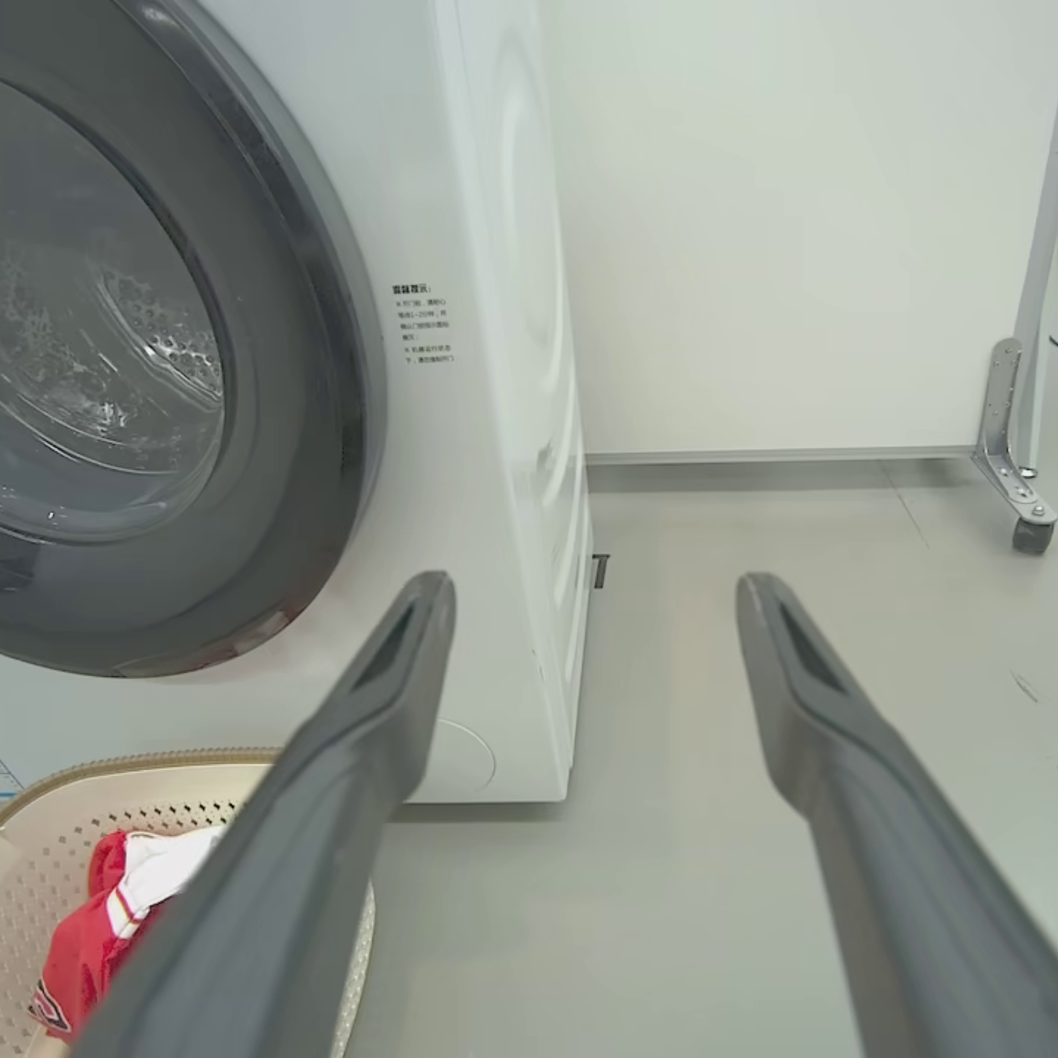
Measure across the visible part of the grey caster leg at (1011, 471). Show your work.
Real span: about 24.1 cm
Edge pixels: (990, 367), (1028, 553)
Apparent span = sqrt((1028 - 990)^2 + (553 - 367)^2) = 190 px
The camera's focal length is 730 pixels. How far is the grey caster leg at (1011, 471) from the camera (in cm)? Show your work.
Depth = focal length * real span / apparent span = 730 * 24.1 / 190 = 92.6 cm
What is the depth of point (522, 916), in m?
0.55
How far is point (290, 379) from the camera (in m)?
0.38
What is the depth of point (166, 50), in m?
0.30
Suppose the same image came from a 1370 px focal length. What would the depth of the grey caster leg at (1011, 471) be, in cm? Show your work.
Depth = focal length * real span / apparent span = 1370 * 24.1 / 190 = 173.8 cm
